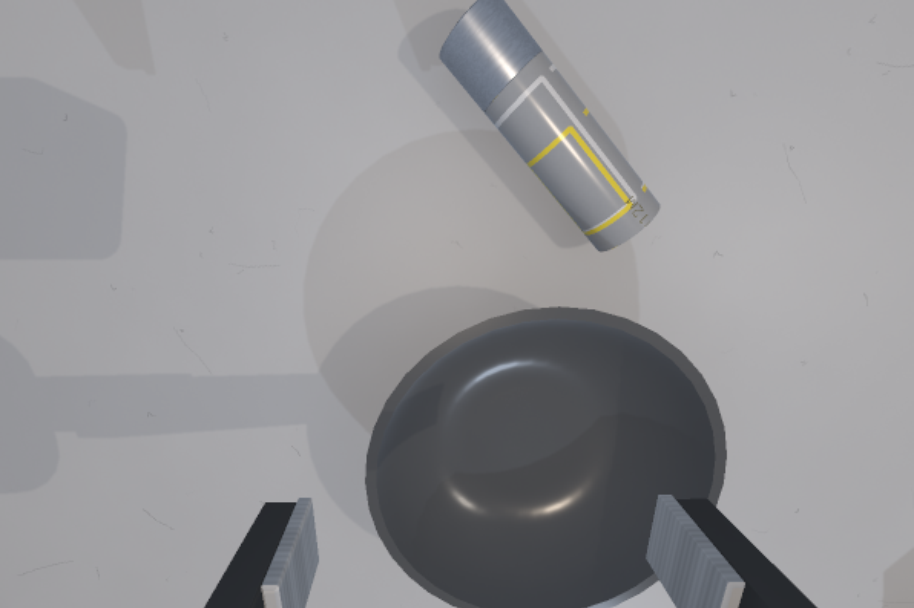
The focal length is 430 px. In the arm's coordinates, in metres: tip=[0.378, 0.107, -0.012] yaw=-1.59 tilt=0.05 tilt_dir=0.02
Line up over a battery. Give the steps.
Battery: pixel (546, 123)
Going straight down, the gripper lands at: (459, 401)
Offset right in the picture ≈ 0.018 m
Offset up in the picture ≈ 0.076 m
Picture right, in the arm's axes = (cos(yaw), sin(yaw)) = (cos(-1.59), sin(-1.59)) = (-0.019, -1.000)
Picture up, in the arm's axes = (-sin(yaw), cos(yaw)) = (1.000, -0.019)
Move = offset right * picture right + offset up * picture up = 0.018 * (-0.019, -1.000) + 0.076 * (1.000, -0.019) = (0.076, -0.019) m
Target = tip + move = (0.378, 0.107) + (0.076, -0.019) = (0.454, 0.088) m
Length of the move = sqrt(0.076^2 + (-0.019)^2) = 0.078 m
Lined up to begin with (within 0.02 m)? 0.078 >= 0.02, so no
